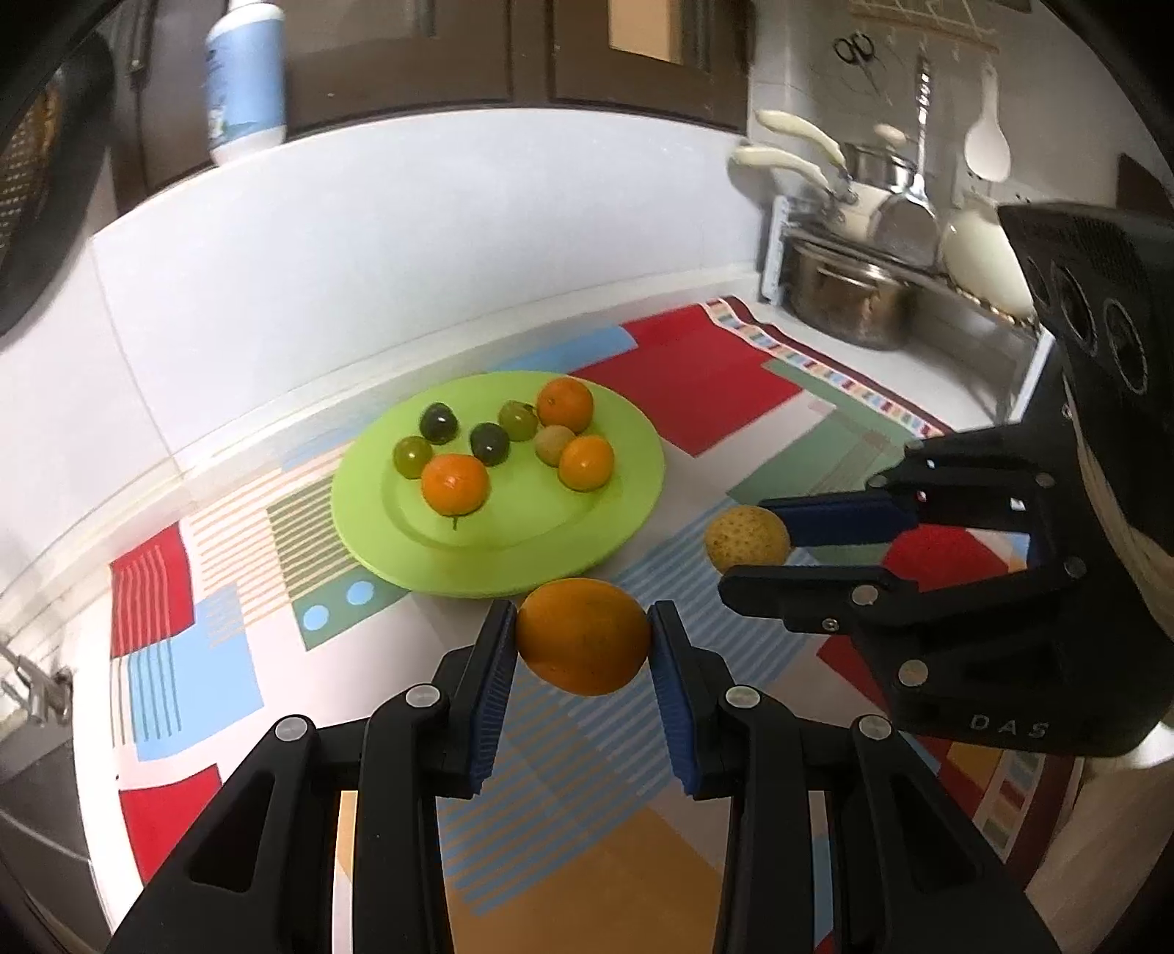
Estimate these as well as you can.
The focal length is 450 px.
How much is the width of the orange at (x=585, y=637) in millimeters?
34 mm

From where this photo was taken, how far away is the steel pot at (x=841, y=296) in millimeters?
454 mm

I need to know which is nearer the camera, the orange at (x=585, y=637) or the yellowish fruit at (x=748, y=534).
The orange

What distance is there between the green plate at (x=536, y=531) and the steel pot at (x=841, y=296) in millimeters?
486 mm

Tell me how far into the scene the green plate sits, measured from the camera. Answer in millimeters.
256 mm

